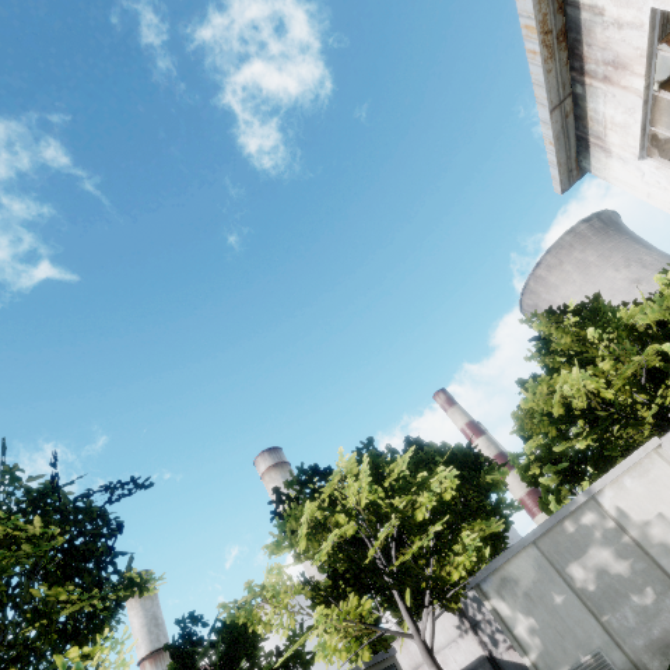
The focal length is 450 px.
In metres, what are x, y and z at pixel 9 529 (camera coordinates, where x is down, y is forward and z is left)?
(3.55, 7.92, 5.91)

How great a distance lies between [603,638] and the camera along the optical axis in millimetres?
9056

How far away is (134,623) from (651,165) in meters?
94.3

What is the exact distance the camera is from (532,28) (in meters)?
9.60

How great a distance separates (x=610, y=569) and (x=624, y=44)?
10677 mm

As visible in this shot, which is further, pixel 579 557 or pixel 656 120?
pixel 656 120

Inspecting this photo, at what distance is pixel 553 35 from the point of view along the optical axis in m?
9.82

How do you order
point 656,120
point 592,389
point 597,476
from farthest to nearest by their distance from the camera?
point 597,476, point 592,389, point 656,120

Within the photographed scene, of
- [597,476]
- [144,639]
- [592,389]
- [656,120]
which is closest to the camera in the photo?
[656,120]

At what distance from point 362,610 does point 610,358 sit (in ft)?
38.3

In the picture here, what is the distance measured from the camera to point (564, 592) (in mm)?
9692

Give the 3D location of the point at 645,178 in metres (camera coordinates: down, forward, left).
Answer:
(-3.74, 11.06, -7.51)

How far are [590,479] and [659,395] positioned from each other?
15.0ft

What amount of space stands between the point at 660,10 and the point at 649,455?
28.4 feet

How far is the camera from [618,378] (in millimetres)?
15060

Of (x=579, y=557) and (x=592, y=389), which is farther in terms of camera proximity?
(x=592, y=389)

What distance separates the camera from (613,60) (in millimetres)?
9367

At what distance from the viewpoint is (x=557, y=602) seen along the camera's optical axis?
9680 mm

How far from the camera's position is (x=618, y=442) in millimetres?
15627

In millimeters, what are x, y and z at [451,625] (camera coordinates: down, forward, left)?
(9247, 13667, -3676)

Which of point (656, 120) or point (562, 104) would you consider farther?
point (656, 120)

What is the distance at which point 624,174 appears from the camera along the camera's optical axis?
1158 cm

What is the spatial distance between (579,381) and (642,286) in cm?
7333
